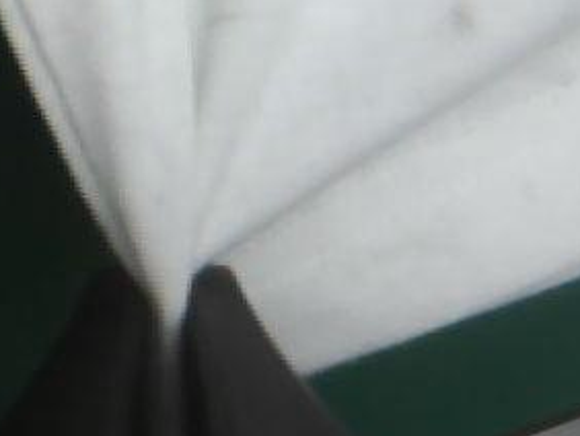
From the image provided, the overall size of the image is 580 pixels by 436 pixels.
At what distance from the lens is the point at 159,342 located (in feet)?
0.348

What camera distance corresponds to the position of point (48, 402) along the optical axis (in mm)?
87

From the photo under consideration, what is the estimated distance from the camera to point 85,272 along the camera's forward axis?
17.1 cm

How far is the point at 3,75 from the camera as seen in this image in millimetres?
153

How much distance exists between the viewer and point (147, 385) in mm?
104

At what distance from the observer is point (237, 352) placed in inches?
3.80

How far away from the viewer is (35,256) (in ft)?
0.550

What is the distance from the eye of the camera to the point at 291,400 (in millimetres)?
90
